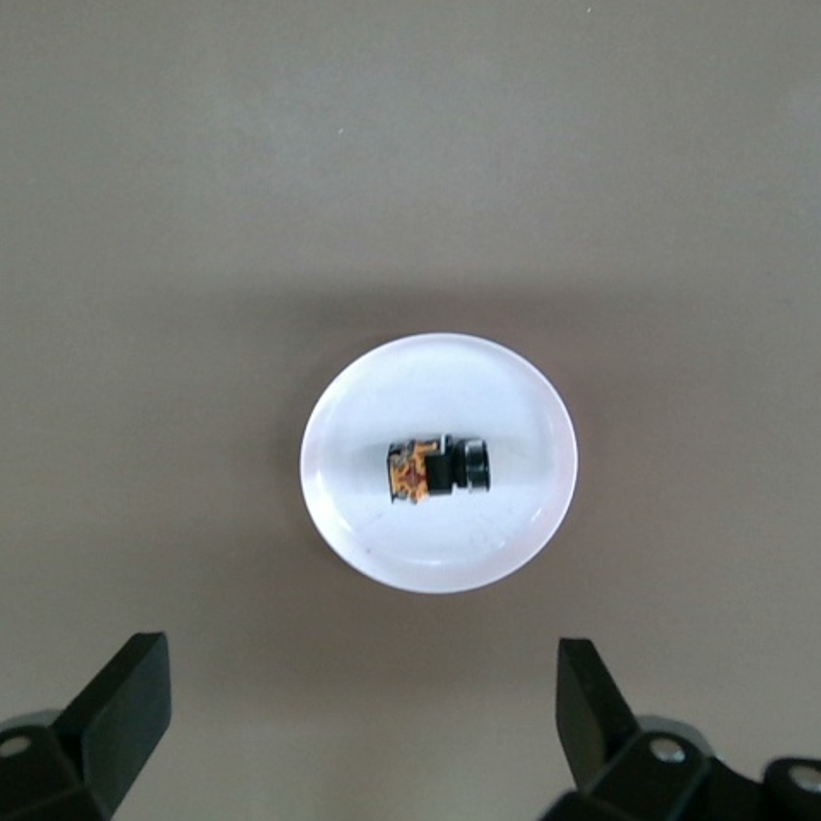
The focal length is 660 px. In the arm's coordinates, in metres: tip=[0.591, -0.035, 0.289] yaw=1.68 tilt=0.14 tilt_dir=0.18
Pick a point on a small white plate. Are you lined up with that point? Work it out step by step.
Small white plate: at (430, 383)
Spot straight below the gripper: (387, 391)
Error right in the picture: about 0.029 m
Error up in the picture: about 0.005 m
Picture right, in the arm's axes = (cos(yaw), sin(yaw)) = (cos(1.68), sin(1.68)) = (-0.109, 0.994)
Picture up, in the arm's axes = (-sin(yaw), cos(yaw)) = (-0.994, -0.109)
Move = error right * picture right + error up * picture up = 0.029 * (-0.109, 0.994) + 0.005 * (-0.994, -0.109) = (-0.008, 0.028) m
Target = tip + move = (0.591, -0.035) + (-0.008, 0.028) = (0.583, -0.007) m
Length of the move = sqrt((-0.008)^2 + 0.028^2) = 0.029 m
Lined up (within 0.02 m)? 0.029 >= 0.02, so no
